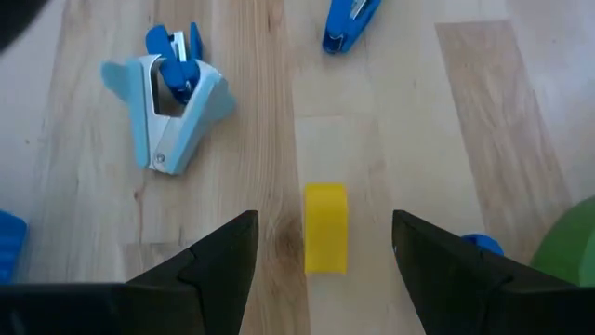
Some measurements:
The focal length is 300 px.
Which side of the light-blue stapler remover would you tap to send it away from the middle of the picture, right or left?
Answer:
right
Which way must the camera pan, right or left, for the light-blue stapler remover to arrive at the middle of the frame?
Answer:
left
